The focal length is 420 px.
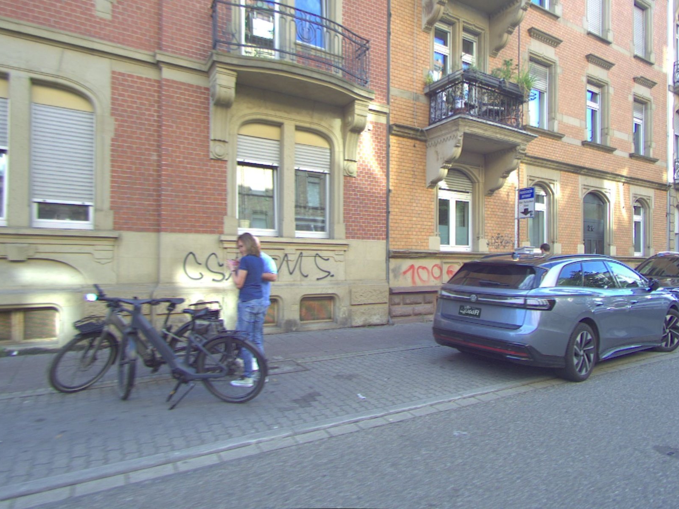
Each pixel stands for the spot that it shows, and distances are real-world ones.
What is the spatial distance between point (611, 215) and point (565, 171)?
287 centimetres

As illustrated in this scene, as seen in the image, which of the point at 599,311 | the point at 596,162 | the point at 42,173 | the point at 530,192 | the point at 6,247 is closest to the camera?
the point at 599,311

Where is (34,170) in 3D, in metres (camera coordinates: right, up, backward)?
(-4.50, 1.19, -6.17)

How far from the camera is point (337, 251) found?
8373 mm

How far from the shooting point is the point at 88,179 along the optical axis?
6485 millimetres

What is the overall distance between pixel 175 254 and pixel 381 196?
4337 mm

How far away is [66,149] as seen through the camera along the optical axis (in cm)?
634

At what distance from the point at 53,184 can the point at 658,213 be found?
61.8 feet

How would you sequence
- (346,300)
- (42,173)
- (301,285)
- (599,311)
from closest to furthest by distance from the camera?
(599,311), (42,173), (301,285), (346,300)

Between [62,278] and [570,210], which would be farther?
[570,210]

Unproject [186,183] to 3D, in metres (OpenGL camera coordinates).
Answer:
(-2.53, 1.14, -6.95)

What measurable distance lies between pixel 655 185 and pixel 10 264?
1913cm

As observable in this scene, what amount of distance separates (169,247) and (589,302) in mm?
6188

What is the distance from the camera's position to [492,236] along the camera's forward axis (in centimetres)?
1079

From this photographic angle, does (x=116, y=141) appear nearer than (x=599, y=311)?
No

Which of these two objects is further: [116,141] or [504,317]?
[116,141]

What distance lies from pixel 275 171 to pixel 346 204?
62.1 inches

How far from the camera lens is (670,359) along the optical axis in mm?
6134

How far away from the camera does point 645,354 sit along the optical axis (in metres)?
6.44

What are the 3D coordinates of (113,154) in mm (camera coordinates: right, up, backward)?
(-3526, 1504, -6525)

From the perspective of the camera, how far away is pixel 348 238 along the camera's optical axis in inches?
336

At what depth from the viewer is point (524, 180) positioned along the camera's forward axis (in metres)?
11.3

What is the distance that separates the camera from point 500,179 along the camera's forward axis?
10334mm
